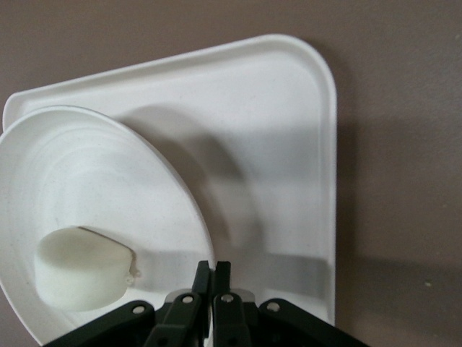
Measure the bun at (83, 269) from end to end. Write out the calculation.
True size ≈ 5.3 cm
Opposite edges: (83, 228), (83, 311)
Apparent size = 311 - 228 = 83 px
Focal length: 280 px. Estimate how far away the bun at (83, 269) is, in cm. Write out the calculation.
Depth = focal length * true size / apparent size = 280 * 5.3 / 83 = 17.9 cm
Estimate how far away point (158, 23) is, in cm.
18.1
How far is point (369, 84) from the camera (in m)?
0.129
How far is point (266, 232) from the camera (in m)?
0.163
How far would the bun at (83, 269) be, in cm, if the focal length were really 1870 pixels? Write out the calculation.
Depth = focal length * true size / apparent size = 1870 * 5.3 / 83 = 119.4 cm
